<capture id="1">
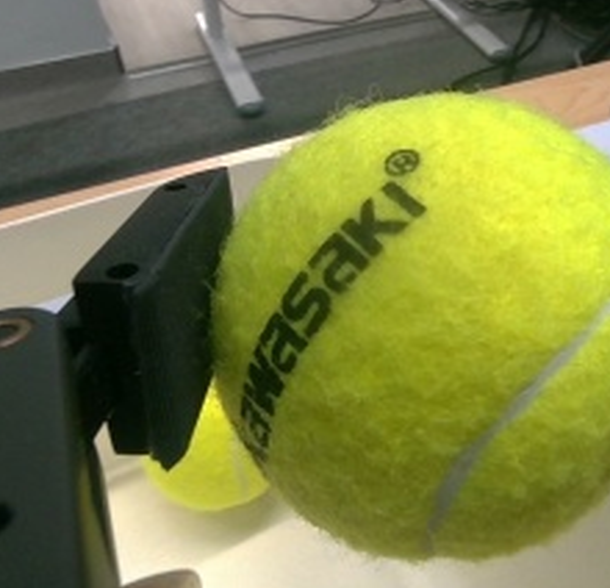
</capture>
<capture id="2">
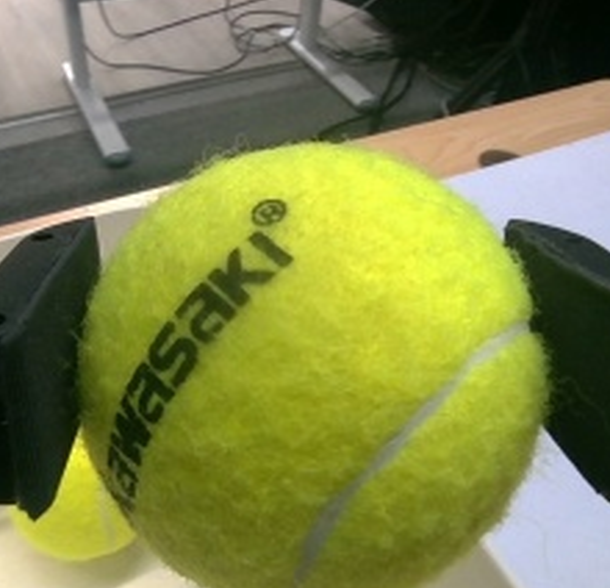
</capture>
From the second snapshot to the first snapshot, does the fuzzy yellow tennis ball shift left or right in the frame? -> Right.
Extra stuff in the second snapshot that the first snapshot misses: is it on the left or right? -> Right.
